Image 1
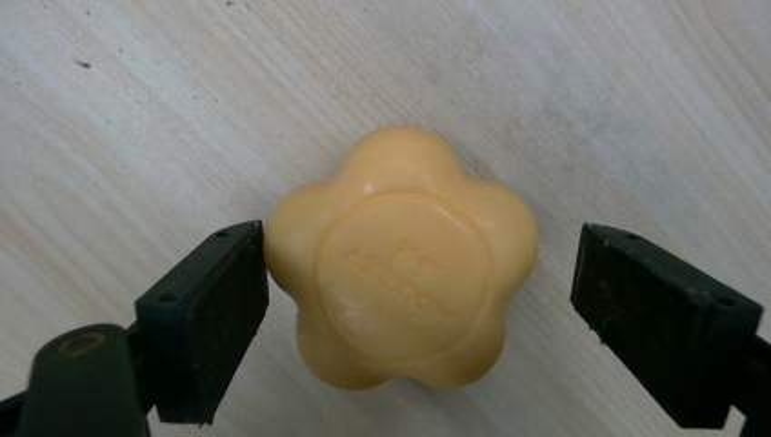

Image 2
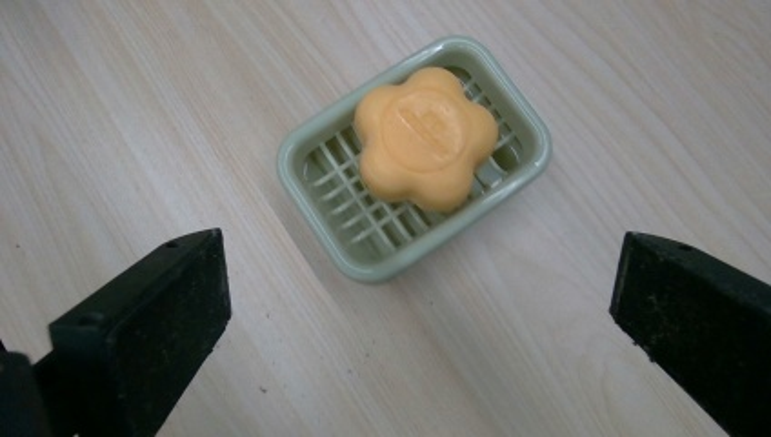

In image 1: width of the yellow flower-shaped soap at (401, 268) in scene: 5.4 cm.
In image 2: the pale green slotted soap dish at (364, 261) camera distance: 20.0 cm.
